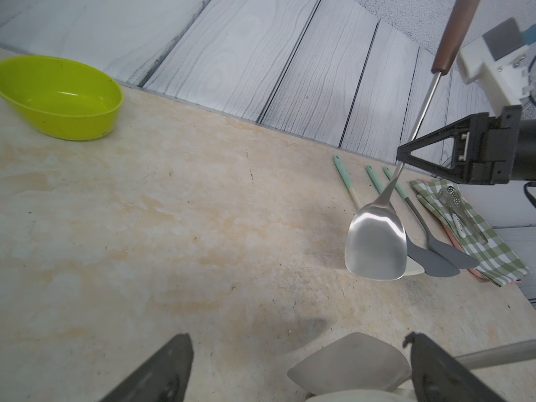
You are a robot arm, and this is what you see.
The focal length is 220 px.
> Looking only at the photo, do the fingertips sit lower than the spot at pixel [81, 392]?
nope
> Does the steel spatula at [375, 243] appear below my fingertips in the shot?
nope
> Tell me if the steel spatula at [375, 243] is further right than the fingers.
yep
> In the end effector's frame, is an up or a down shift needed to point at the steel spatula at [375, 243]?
down
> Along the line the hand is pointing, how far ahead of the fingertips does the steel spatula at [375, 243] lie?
170 millimetres
